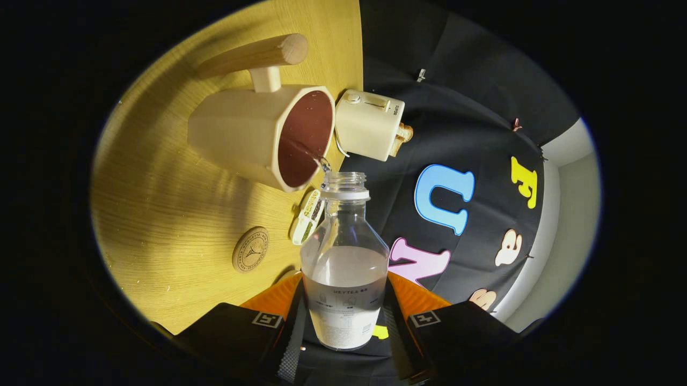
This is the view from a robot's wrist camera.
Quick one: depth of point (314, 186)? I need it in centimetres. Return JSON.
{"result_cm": 44}
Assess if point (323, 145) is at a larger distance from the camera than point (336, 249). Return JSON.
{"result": true}
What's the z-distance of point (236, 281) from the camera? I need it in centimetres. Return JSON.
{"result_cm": 20}
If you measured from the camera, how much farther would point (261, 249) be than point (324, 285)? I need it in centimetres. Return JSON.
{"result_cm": 16}
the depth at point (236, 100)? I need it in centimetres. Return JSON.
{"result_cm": 6}
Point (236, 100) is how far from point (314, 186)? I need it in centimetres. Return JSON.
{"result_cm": 38}
